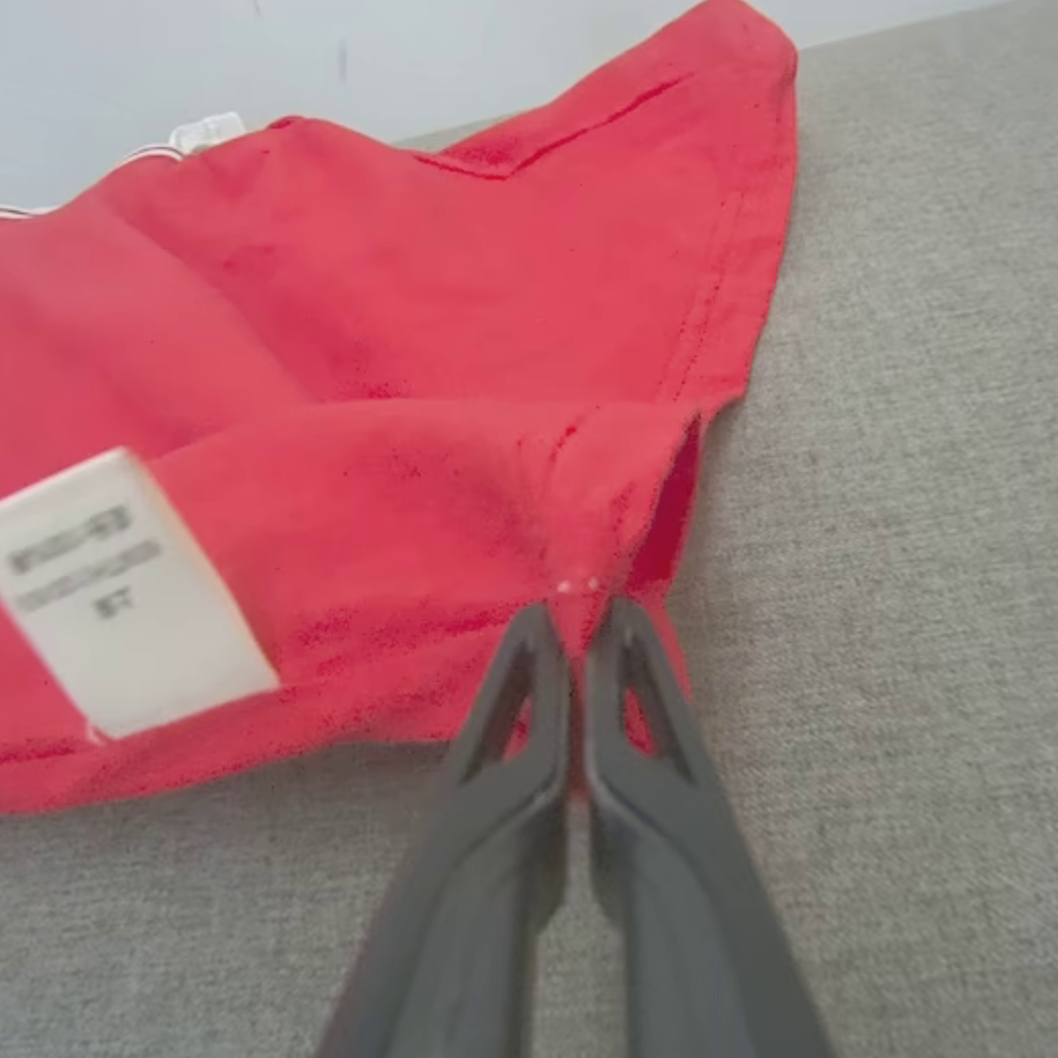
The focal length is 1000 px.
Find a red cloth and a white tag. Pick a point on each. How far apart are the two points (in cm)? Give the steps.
Red cloth: at (409, 346), depth ≈ 23.8 cm
White tag: at (90, 560), depth ≈ 13.9 cm
Gap in the image plane ≈ 6.1 cm
Depth gap = 23.8 - 13.9 = 9.9 cm
Straight-line distance = √(gap in the image plane² + depth gap²) = √(6.1² + 9.9²) = 11.6 cm
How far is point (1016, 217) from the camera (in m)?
0.233
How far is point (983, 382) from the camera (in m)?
0.195
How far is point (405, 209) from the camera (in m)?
0.280
